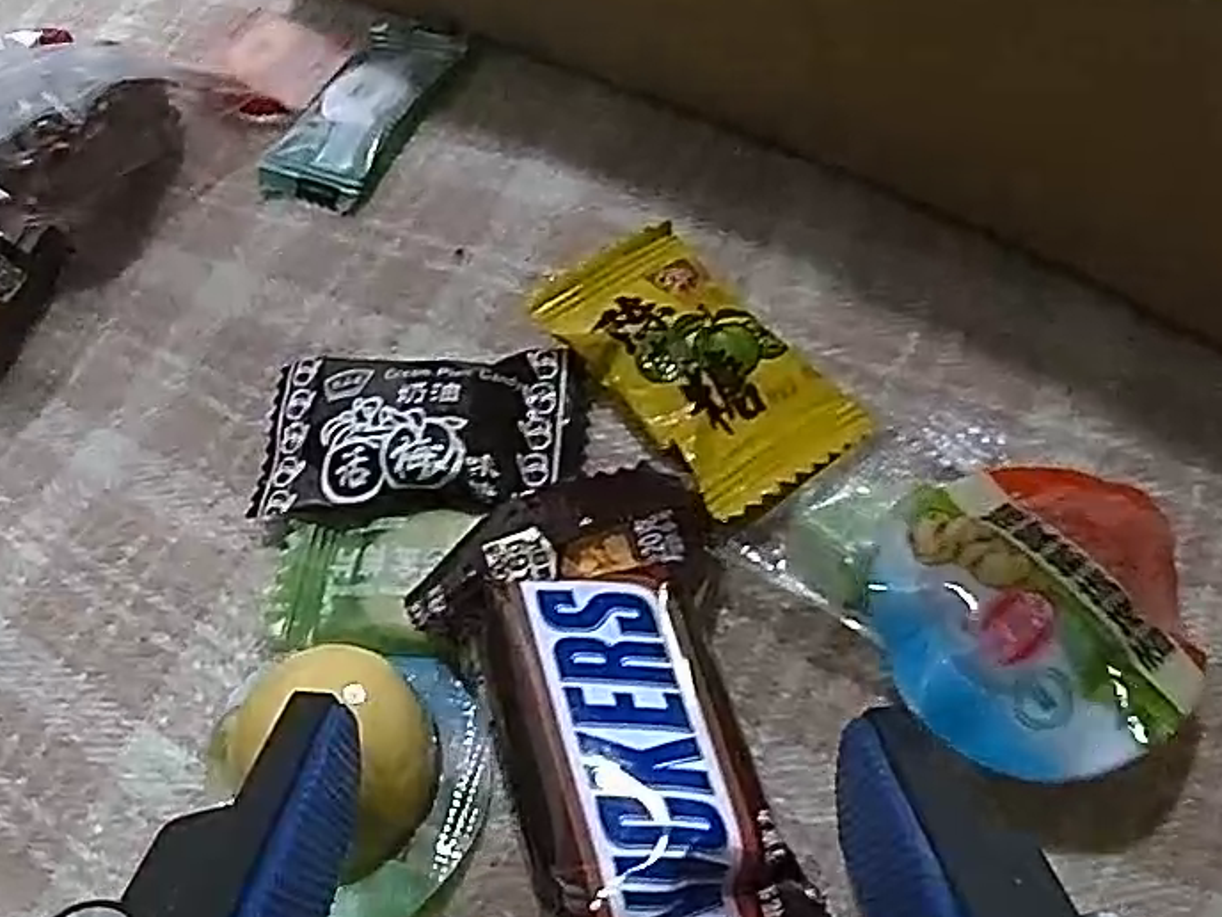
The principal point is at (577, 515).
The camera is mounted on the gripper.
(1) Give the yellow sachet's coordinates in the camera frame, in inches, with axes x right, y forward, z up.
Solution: (0.4, 6.1, 0.6)
